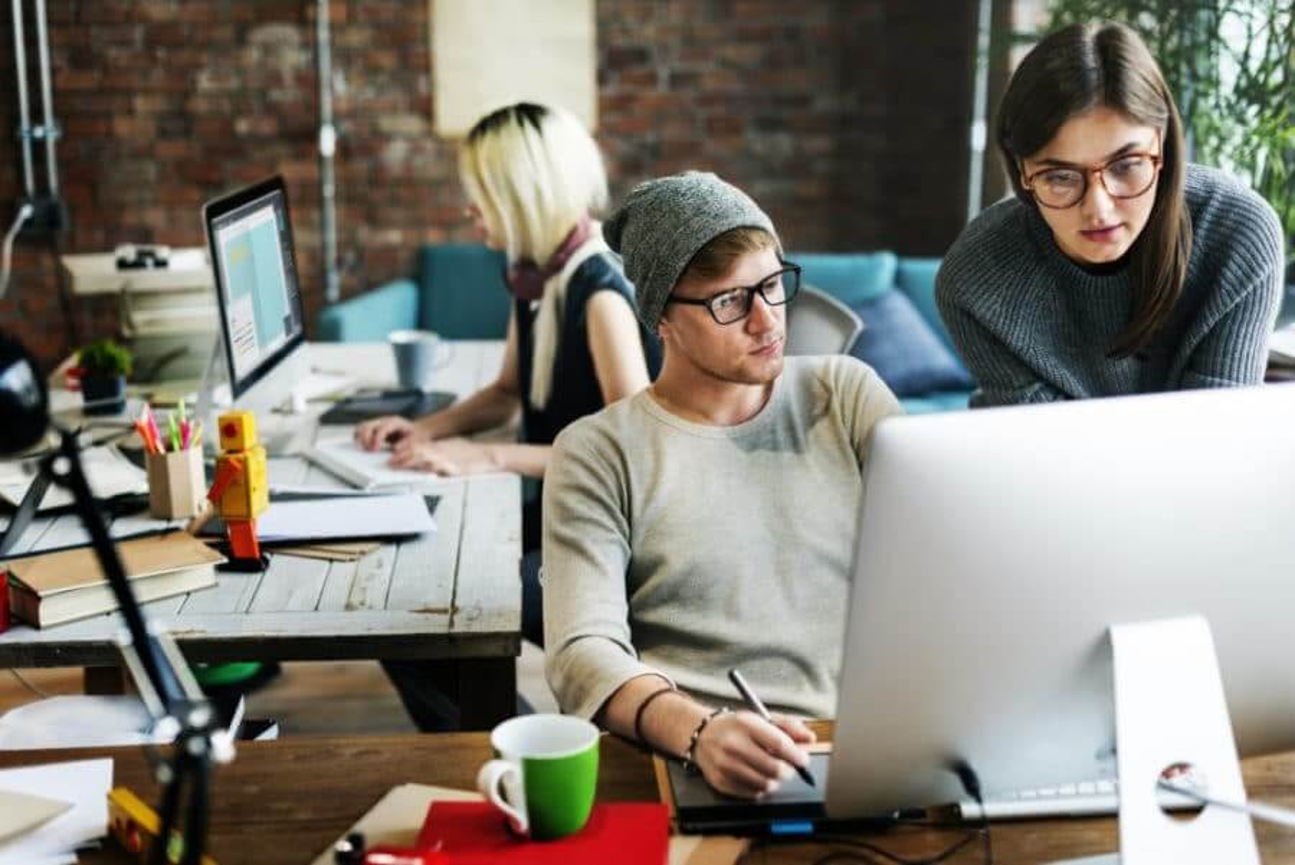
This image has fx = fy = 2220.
Query: Give the depth of the yellow and red toy robot relative to the camera.
Result: 2.86 m
Query: Tell me the width of the yellow and red toy robot in the real world.
Result: 0.07 m
Query: Quick question, how long is the yellow and red toy robot?
Result: 0.19 m
